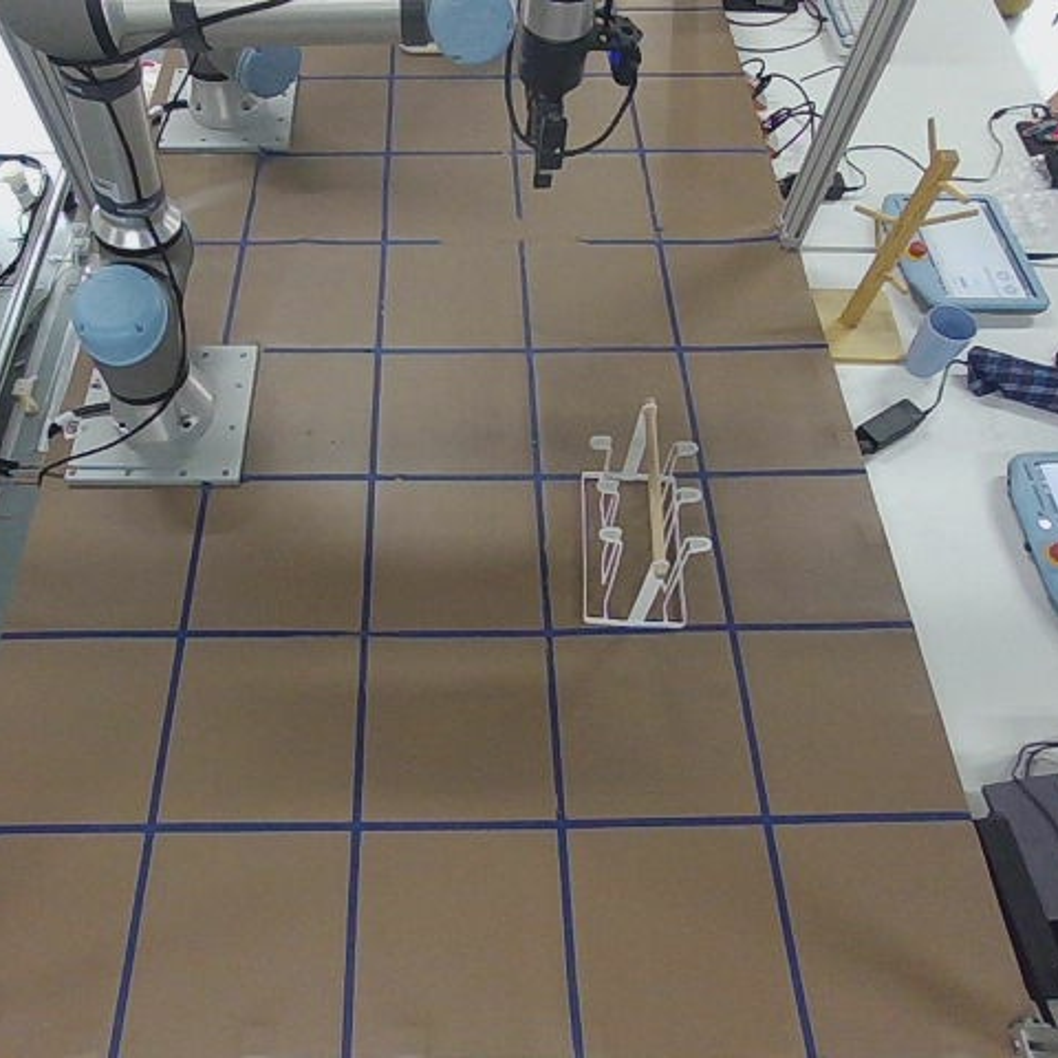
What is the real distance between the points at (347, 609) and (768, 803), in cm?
56.7
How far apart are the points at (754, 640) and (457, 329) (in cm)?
65.5
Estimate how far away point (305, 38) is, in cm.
72.4
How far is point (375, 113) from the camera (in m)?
1.603
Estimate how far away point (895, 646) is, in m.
1.046
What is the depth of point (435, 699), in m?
1.021
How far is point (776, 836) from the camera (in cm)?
93.5
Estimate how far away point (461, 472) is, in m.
1.180
